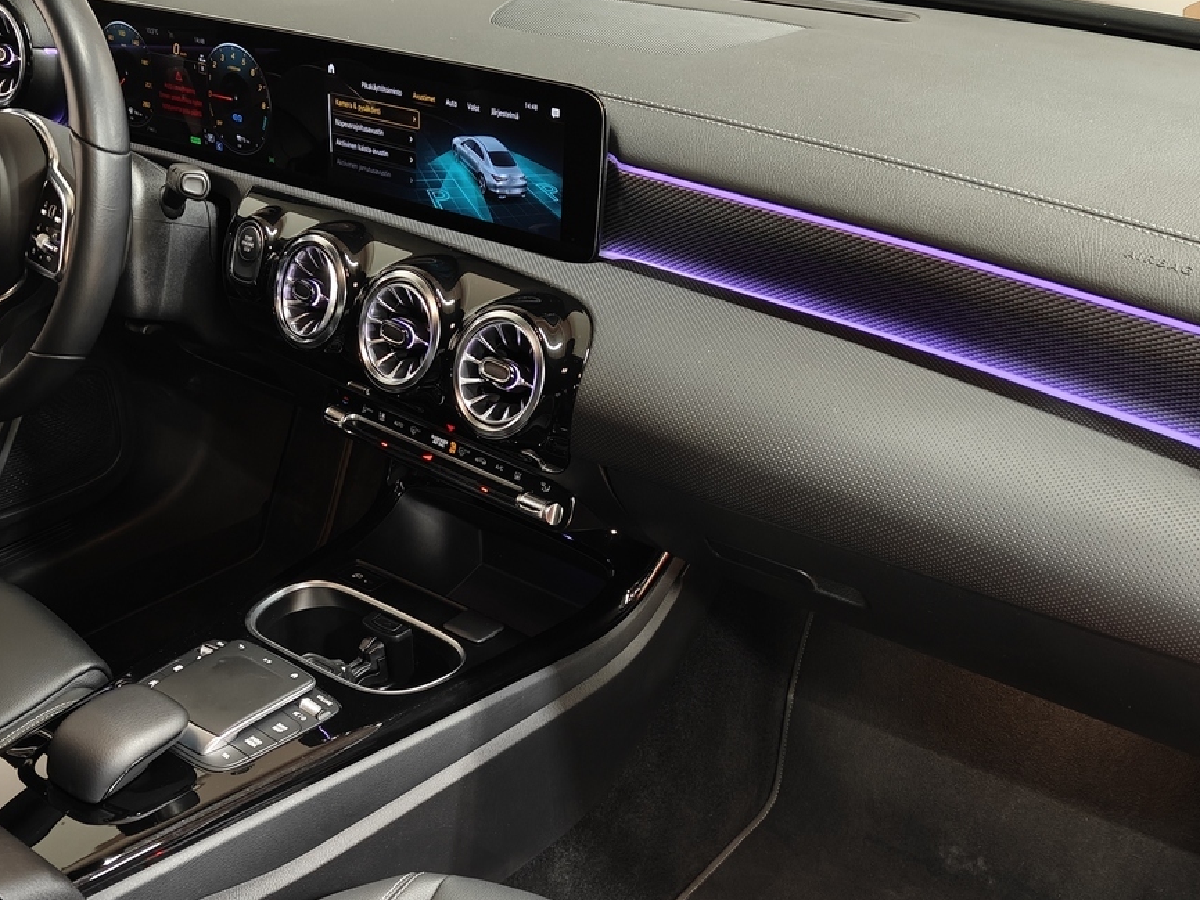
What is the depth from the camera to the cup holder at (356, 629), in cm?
110.5
